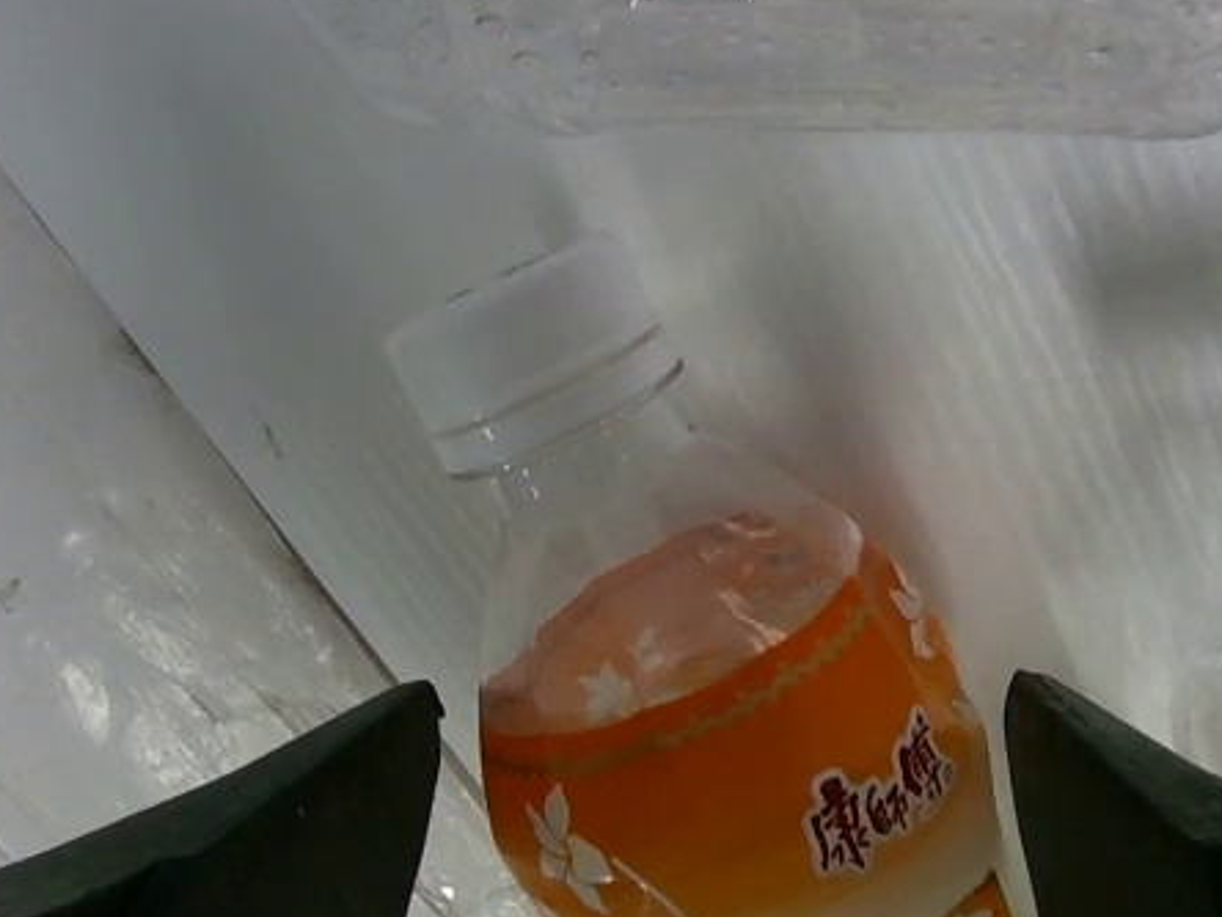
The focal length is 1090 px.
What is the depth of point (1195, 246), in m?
0.14
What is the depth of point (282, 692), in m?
0.19
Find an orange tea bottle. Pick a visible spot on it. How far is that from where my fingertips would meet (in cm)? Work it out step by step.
Where the fingertips would meet: at (721, 702), depth ≈ 14.9 cm
Orange tea bottle: at (733, 744), depth ≈ 11.6 cm
Forward = object depth - fingertip depth = 11.6 - 14.9 = -3.3 cm
Right of the fingertips ≈ 0.2 cm
Down from the fingertips ≈ 0.0 cm
Distance = sqrt(forward^2 + right^2 + down^2) = sqrt((-3.3)^2 + 0.2^2 + 0.0^2) = 3.3 cm
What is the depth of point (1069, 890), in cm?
11.9
